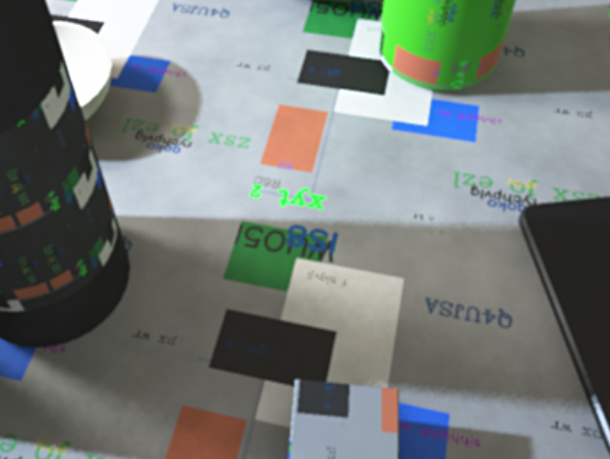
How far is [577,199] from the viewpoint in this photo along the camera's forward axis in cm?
44.3

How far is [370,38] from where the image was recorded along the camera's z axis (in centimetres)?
52.4

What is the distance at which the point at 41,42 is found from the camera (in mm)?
259

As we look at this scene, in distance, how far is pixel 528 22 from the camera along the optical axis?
1.758 ft

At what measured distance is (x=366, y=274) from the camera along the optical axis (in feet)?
1.346

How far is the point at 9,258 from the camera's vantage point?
0.312 metres

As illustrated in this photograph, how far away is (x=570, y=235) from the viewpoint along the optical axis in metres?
0.418

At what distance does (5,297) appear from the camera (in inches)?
13.24

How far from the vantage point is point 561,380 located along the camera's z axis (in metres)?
0.377
